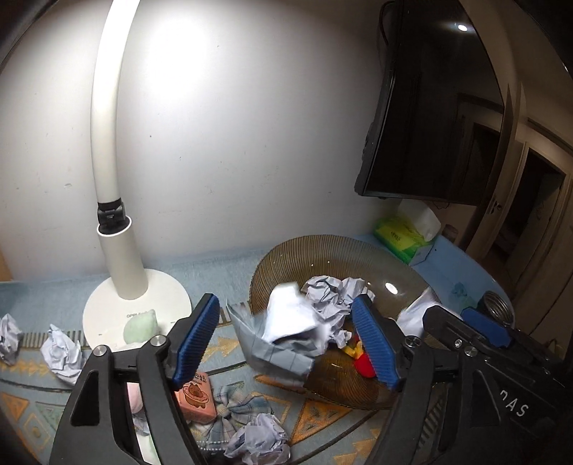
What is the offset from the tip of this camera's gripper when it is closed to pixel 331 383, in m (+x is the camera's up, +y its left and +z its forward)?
(-0.121, -0.052, 0.066)

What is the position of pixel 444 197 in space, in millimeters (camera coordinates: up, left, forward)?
(100, -396, 428)

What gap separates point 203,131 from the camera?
243mm

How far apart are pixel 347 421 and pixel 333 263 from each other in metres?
0.237

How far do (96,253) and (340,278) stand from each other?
389mm

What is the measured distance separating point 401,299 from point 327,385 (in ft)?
0.617

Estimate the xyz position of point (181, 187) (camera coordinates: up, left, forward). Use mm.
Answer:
(70, 138, 269)

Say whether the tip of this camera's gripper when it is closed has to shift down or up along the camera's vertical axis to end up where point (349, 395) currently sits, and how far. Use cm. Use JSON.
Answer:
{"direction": "down", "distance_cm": 12.6}

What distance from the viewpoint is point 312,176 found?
1.194 ft

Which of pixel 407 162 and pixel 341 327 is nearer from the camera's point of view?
pixel 341 327

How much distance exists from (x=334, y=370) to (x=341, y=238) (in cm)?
20.4

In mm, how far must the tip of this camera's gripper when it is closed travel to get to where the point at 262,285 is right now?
121

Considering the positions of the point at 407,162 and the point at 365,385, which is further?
the point at 407,162

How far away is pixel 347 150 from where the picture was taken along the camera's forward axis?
0.367 m

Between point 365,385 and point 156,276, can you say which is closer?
point 365,385

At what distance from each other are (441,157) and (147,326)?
53.2cm

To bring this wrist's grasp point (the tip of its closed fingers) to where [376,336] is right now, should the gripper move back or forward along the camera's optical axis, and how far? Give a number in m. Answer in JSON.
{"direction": "back", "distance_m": 0.049}

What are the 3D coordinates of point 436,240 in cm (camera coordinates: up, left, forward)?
(-0.4, -39.3, 46.7)

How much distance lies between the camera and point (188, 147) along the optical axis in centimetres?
24.6

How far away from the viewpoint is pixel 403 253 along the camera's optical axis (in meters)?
0.456

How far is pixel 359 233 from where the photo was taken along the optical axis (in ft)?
1.700

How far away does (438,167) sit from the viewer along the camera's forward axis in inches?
13.45

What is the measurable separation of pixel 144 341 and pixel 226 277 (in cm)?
17.7

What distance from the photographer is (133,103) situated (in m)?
0.176

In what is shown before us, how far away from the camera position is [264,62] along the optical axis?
0.719ft
